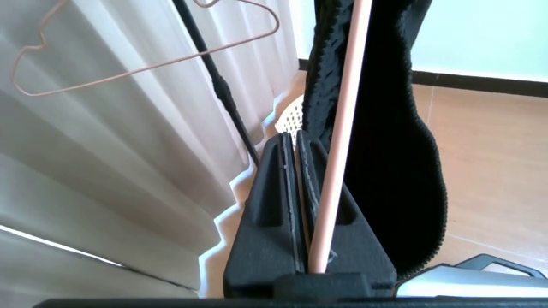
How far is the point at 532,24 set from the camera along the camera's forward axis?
1184mm

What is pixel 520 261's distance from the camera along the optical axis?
39.59 inches

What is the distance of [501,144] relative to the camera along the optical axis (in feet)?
4.177

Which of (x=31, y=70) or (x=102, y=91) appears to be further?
(x=102, y=91)

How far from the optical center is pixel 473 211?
3.750 feet

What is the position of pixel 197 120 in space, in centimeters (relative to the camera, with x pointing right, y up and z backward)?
(-28.7, 13.3, -108.9)

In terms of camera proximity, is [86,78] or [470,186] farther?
[470,186]

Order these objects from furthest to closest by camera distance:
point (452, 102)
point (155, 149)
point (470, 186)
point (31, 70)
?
point (452, 102), point (470, 186), point (155, 149), point (31, 70)

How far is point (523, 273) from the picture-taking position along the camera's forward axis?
0.793 meters

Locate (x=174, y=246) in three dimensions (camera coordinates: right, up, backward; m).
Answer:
(-0.393, -0.375, -1.131)

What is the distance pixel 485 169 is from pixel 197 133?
125.7 cm

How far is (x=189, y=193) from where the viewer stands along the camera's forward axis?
116.2cm

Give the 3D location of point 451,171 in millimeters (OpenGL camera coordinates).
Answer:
(820, -78, -1264)

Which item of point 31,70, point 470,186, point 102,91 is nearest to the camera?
point 31,70

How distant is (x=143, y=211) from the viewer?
928 mm

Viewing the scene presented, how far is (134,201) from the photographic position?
87.7 centimetres

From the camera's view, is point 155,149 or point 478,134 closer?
point 155,149

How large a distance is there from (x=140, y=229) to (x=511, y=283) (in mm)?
1134

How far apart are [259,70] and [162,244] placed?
898 millimetres

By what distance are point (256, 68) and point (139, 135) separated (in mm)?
709

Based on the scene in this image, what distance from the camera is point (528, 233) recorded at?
3.449ft

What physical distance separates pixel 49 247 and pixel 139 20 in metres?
0.610

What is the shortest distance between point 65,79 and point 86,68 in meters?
0.054
